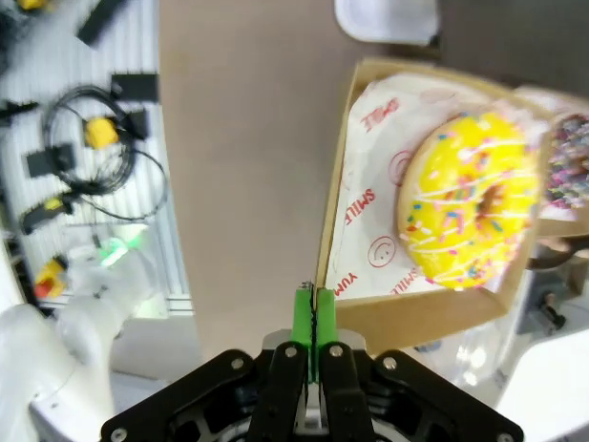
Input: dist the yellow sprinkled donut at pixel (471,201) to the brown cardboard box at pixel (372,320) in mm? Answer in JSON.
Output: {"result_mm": 80}
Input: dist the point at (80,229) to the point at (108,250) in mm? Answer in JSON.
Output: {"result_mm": 101}
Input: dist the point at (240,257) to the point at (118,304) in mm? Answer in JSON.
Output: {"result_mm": 259}
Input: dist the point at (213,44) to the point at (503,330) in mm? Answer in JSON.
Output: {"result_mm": 589}
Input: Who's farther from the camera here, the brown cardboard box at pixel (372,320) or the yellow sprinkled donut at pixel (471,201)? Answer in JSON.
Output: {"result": "brown cardboard box"}
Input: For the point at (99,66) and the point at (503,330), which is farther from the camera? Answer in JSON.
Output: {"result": "point at (99,66)"}
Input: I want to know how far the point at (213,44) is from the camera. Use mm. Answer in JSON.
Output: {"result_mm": 431}
